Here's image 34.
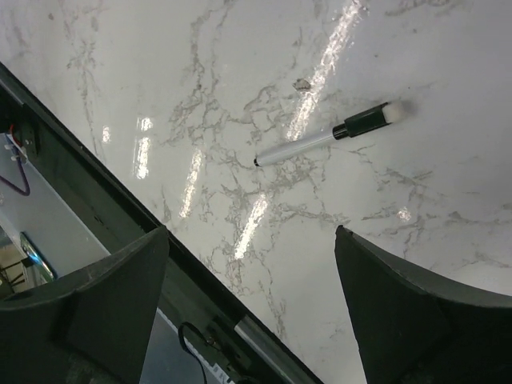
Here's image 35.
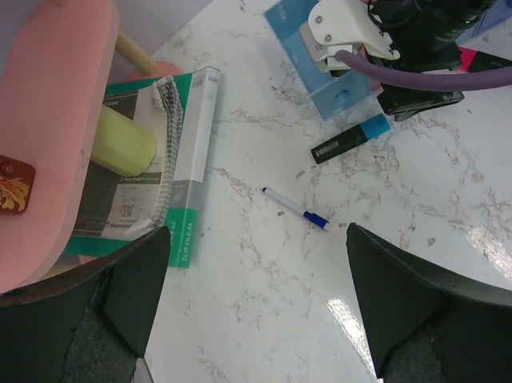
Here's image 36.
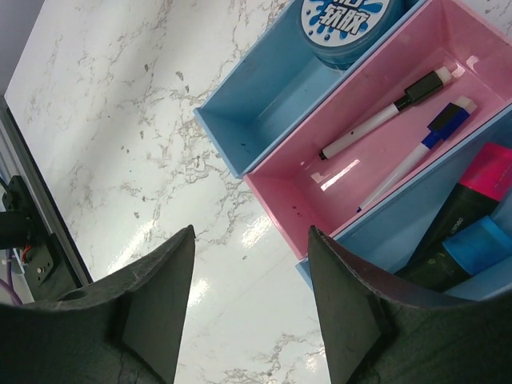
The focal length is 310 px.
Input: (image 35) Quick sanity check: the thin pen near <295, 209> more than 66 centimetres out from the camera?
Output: no
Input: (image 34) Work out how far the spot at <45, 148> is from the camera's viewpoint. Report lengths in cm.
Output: 50.4 centimetres
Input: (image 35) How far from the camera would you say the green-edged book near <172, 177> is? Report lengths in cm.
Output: 47.0 centimetres
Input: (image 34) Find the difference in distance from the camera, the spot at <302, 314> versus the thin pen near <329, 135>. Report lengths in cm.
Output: 8.3 centimetres
